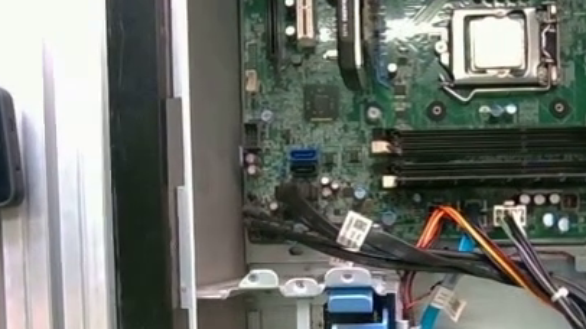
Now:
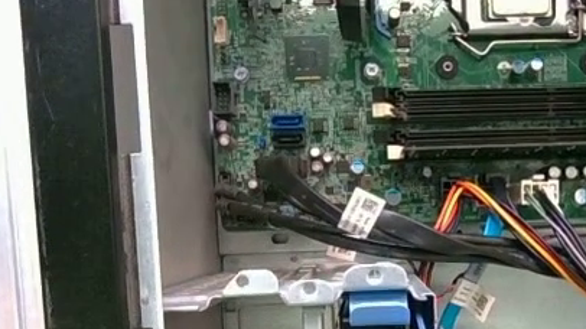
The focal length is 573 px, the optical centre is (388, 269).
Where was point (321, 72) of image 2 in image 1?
[332, 115]
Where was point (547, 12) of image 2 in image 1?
[521, 65]
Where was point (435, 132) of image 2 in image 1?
[424, 164]
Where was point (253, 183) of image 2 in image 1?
[274, 205]
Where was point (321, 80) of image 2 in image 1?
[332, 121]
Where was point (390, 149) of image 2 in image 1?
[385, 179]
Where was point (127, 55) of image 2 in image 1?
[177, 117]
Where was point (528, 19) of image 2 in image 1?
[505, 71]
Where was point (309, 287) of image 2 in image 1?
[300, 283]
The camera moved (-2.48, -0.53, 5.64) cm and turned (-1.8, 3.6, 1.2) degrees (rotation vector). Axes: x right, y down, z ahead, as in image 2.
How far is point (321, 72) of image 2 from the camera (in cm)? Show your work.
In image 1: (332, 115)
Lens distortion: small
Without the rotation = (332, 115) rotated by (1.8, -3.6, -1.2) degrees = (291, 96)
Shift in x = 291 - 321 = -30 px
Pixels from centre = 291 - 388 = -97 px
Depth = (focal length * move right - pixels from centre * move ahead) / shift = (573 * (-2.48) - (-97) * 5.64) / (-30) = (-1421.04 - (-547.08)) / (-30) = -873.96 / (-30) = 29.1 cm
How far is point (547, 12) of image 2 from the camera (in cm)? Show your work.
In image 1: (521, 65)
Lens distortion: small
Without the rotation = (521, 65) rotated by (1.8, -3.6, -1.2) degrees = (480, 45)
Shift in x = 480 - 547 = -67 px
Pixels from centre = 480 - 388 = 92 px
Depth = (focal length * move right - pixels from centre * move ahead) / shift = (573 * (-2.48) - 92 * 5.64) / (-67) = (-1421.04 - 518.88) / (-67) = -1939.92 / (-67) = 29.0 cm
